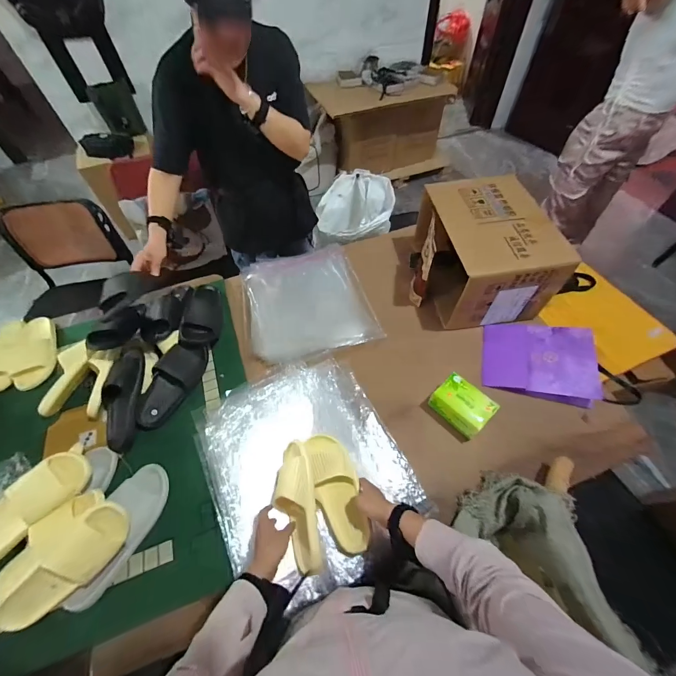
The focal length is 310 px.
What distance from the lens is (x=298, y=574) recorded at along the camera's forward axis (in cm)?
60.7

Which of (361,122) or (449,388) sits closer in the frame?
(449,388)

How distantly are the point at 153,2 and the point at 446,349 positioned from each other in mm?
2235

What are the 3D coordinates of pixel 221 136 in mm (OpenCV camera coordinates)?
(-339, -584, 900)

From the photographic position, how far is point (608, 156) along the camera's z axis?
3.972ft

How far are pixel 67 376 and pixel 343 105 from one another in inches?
78.88

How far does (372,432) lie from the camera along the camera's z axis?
73.9 cm

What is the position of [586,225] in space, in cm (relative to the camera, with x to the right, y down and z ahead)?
(121.6, -54.7, 151.5)

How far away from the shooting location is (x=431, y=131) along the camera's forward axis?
1.967 m

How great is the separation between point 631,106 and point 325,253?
1.221 metres

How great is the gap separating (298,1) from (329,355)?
2126 mm

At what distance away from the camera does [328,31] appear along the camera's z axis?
182.0cm

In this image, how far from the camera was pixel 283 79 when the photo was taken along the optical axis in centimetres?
84.5

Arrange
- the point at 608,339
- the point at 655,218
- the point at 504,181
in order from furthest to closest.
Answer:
the point at 655,218 > the point at 608,339 > the point at 504,181

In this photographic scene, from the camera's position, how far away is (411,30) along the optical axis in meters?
1.836

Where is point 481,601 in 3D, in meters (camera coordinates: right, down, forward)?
(0.164, 0.302, 0.355)

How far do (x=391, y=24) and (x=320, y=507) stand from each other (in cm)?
245.8

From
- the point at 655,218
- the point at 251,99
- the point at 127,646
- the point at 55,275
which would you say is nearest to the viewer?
the point at 127,646

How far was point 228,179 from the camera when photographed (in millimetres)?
970

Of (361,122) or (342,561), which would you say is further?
(361,122)

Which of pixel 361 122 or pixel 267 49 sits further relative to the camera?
pixel 361 122

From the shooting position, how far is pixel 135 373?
0.801 meters

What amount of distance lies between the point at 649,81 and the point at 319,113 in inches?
62.05
